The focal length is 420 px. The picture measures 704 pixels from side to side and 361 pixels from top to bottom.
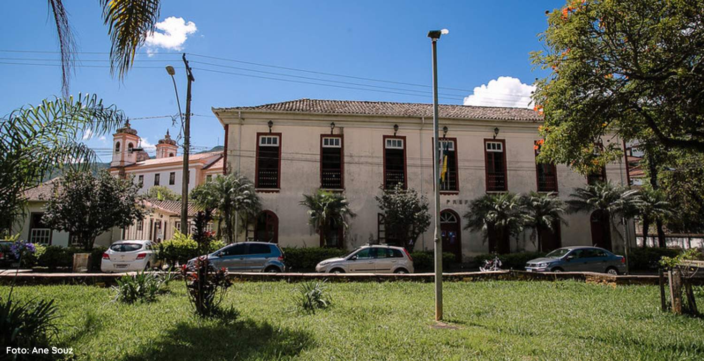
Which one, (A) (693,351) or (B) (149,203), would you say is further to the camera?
(B) (149,203)

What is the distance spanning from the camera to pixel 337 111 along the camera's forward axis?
875 inches

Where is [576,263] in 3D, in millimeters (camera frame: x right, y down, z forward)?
(8889, 3286, 16500)

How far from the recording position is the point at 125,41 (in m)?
6.52

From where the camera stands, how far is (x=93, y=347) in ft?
17.8

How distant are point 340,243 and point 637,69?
1458cm

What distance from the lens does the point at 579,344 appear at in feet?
19.6

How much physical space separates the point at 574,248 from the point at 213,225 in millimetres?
16930

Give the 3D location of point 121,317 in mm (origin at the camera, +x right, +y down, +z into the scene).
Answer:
(-3945, 2345, 7129)

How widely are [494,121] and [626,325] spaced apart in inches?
674

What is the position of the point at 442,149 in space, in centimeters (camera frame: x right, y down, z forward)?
(430, -149, 1980)

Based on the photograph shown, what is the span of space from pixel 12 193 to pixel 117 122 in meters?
1.62

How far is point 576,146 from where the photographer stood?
422 inches

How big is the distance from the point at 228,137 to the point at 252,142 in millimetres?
1197

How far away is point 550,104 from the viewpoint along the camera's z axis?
34.6 ft

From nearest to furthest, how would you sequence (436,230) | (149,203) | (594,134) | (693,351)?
1. (693,351)
2. (436,230)
3. (594,134)
4. (149,203)

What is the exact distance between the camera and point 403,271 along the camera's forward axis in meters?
15.1

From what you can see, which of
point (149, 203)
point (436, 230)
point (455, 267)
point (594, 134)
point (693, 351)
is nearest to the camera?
point (693, 351)

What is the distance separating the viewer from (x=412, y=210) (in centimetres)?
1898

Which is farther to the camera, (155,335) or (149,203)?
(149,203)

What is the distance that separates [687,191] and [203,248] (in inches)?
932

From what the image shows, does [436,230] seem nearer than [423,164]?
Yes

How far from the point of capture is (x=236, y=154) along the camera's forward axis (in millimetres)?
20984
